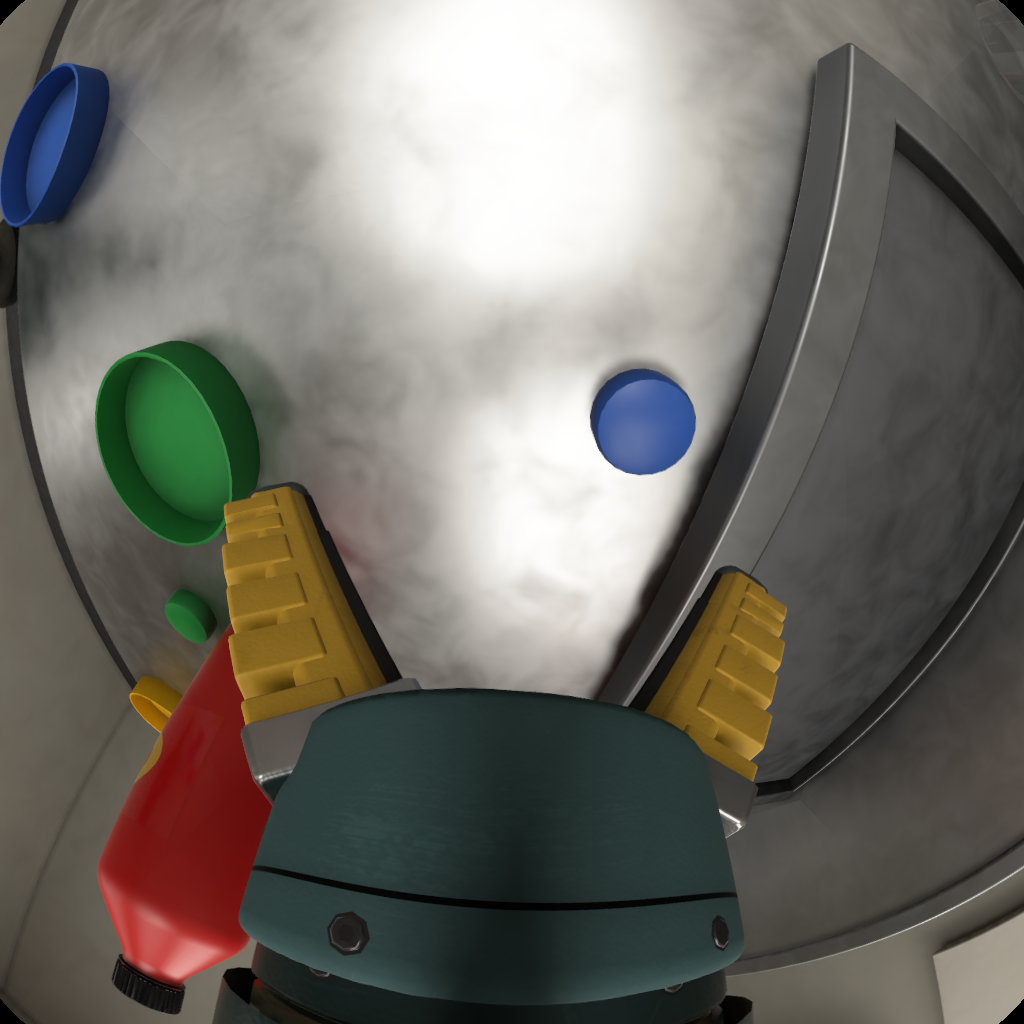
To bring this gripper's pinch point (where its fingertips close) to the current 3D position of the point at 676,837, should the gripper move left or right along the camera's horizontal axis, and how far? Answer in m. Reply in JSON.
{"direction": "right", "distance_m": 0.017}

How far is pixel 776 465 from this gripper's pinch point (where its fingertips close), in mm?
172

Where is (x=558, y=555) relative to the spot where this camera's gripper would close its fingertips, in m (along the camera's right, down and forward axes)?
(0.032, 0.013, 0.173)

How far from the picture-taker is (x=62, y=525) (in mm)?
309

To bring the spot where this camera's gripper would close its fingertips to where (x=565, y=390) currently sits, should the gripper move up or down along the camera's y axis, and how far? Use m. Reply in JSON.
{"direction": "up", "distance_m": 0.085}

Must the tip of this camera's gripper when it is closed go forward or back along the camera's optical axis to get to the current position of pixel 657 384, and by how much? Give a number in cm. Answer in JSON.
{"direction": "forward", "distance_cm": 9.1}

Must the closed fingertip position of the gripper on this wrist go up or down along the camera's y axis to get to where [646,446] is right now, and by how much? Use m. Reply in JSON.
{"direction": "up", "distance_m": 0.053}

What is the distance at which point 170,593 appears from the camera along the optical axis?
34.1 centimetres

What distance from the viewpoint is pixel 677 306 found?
0.204m

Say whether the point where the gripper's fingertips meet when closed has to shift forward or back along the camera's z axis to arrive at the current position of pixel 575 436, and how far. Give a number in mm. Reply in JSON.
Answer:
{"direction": "forward", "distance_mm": 130}

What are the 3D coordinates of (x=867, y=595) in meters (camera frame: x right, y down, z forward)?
(0.315, 0.074, 0.280)

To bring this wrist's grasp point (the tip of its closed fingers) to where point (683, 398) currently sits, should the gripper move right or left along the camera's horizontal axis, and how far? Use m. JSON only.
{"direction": "right", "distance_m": 0.092}

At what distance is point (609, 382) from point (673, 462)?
0.191ft

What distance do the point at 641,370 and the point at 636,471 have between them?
0.188ft

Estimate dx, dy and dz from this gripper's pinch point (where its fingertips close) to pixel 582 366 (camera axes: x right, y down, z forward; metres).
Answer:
(0.039, -0.098, 0.108)

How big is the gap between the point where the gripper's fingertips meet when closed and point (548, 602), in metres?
0.204

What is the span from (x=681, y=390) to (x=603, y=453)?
5.6cm

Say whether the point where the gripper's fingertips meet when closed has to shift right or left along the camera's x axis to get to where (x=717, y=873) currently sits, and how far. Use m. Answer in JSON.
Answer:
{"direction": "right", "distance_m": 0.022}

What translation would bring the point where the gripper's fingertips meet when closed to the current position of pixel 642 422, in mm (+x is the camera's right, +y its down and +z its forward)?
(70, -64, 100)

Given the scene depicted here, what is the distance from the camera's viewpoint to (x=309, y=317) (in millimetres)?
213
